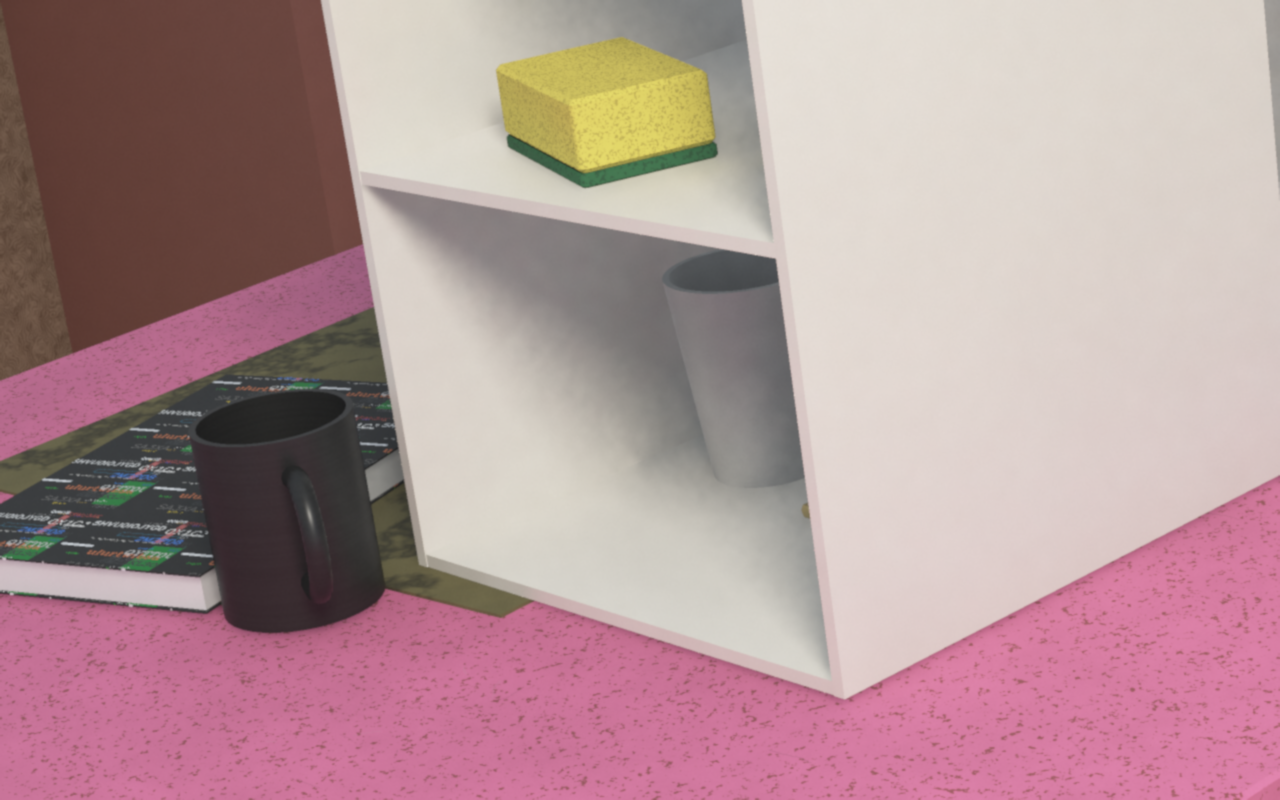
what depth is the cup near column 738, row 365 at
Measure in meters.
Approximately 1.44 m.
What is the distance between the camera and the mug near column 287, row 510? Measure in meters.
Approximately 1.38 m.
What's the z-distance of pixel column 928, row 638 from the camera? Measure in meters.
Approximately 1.28 m.
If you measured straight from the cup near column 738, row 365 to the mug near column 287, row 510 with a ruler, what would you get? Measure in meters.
Approximately 0.21 m.
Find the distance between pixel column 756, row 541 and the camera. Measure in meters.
Approximately 1.40 m.
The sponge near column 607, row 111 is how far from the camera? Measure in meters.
Approximately 1.30 m.
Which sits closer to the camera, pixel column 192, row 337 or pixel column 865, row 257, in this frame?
Pixel column 865, row 257.
